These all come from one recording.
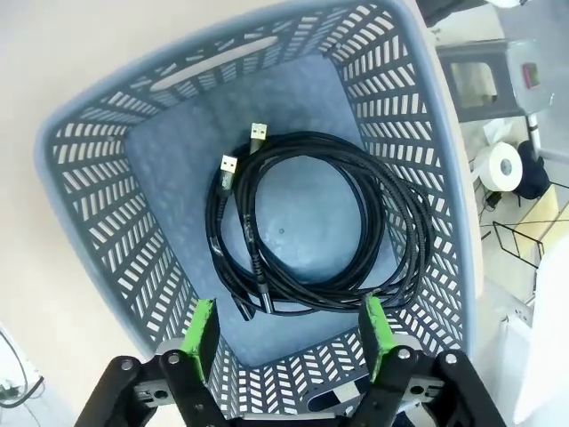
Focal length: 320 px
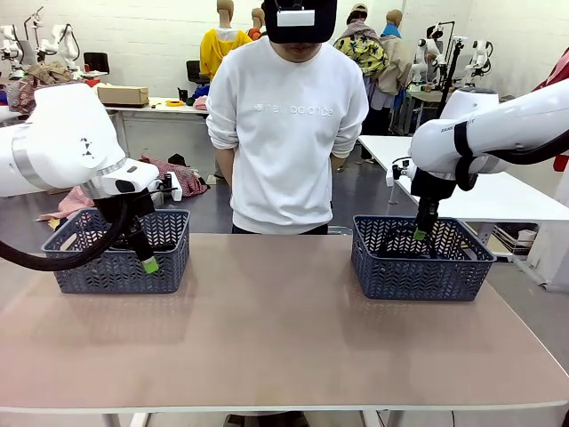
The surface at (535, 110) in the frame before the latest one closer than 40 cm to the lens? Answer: no
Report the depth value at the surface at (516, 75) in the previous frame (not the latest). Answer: 79.0 cm
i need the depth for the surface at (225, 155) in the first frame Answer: 26.9 cm
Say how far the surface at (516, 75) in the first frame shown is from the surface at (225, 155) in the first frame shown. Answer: 106.2 cm
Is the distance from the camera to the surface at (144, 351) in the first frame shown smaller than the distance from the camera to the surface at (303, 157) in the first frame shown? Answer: yes
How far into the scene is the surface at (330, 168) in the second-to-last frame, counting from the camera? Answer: 28.9 cm
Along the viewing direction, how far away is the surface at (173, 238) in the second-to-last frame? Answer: 28.1 cm
